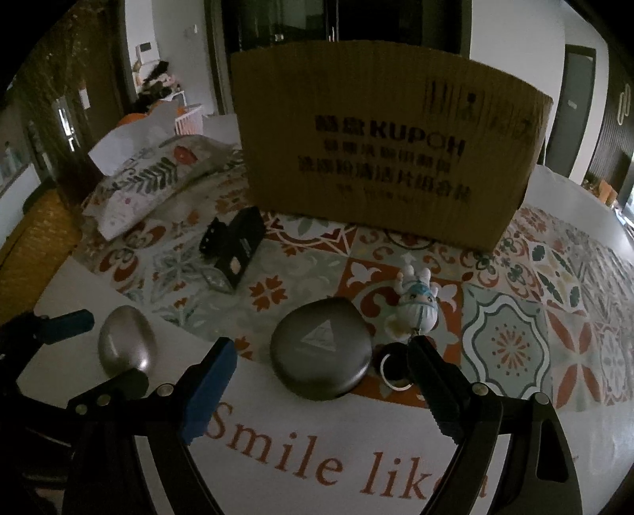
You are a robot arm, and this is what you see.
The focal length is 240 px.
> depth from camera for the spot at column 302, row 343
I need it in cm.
About 11.5 cm.
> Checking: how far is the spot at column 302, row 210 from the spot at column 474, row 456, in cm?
About 20.7 cm.
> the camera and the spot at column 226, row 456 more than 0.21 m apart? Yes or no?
No.
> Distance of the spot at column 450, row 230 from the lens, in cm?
About 17.6 cm.
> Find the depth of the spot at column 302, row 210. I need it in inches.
About 8.3 in.
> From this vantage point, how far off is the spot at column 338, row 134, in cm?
About 14.7 cm.
